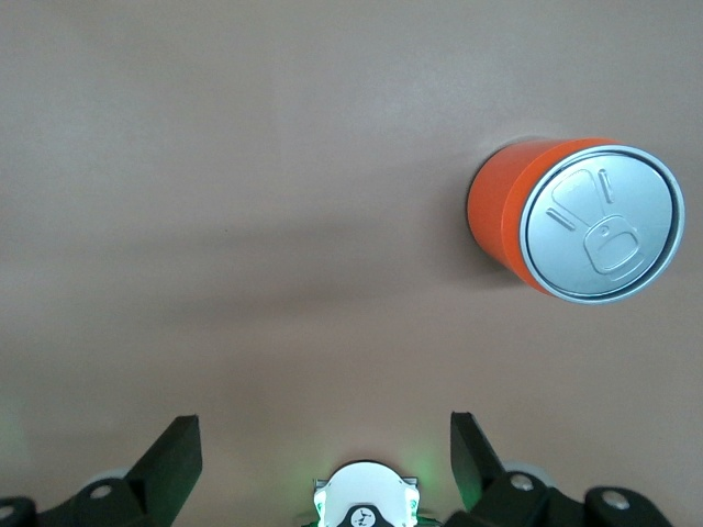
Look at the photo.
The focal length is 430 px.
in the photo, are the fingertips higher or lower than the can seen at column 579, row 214 lower
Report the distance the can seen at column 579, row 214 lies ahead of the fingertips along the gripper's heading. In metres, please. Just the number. 0.265
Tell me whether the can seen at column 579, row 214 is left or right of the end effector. right
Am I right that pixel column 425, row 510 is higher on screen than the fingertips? no
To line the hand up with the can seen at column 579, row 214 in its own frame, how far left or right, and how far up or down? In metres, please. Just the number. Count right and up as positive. 0.237, 0.080
